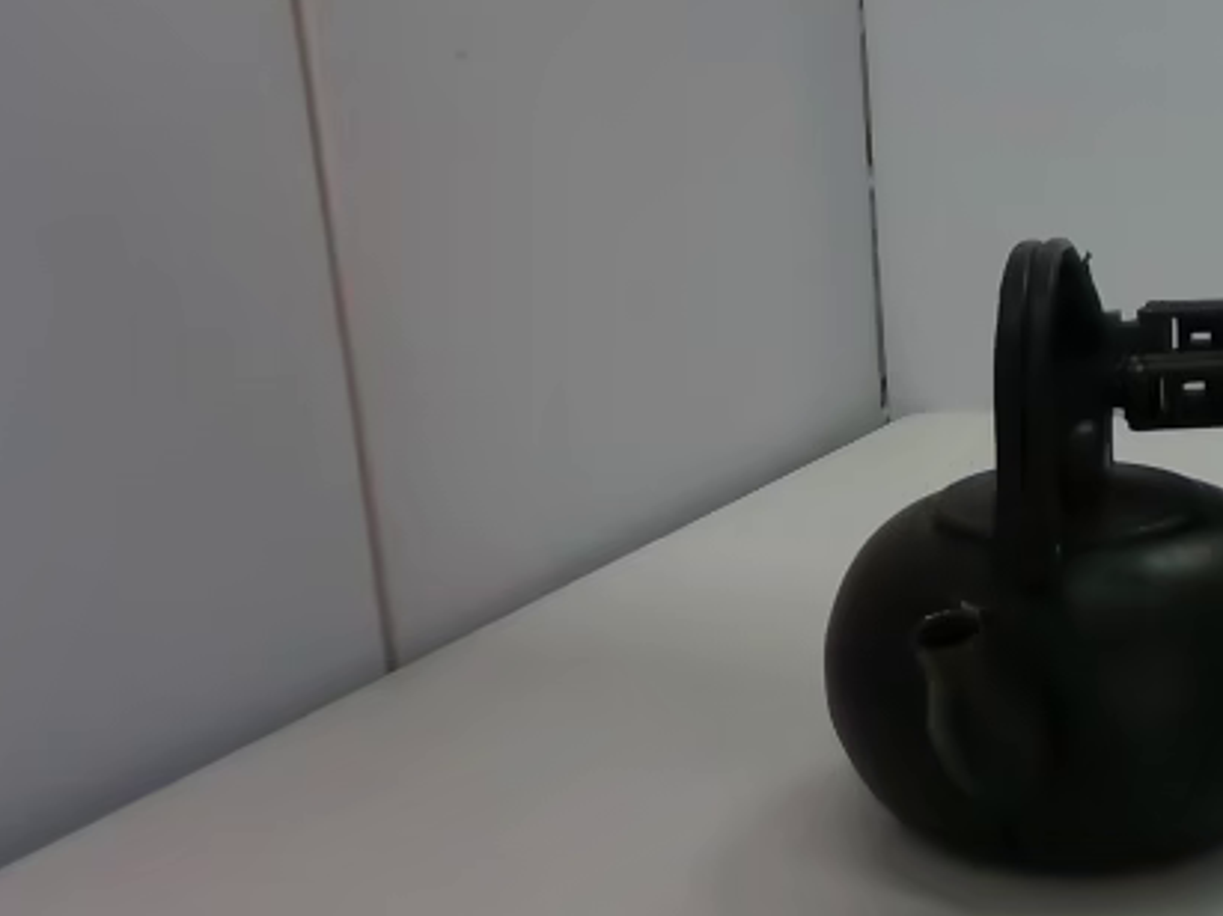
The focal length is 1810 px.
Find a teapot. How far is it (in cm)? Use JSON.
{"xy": [1078, 646], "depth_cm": 41.3}
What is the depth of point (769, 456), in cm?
84.8
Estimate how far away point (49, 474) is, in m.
0.501
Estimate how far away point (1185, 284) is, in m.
0.878
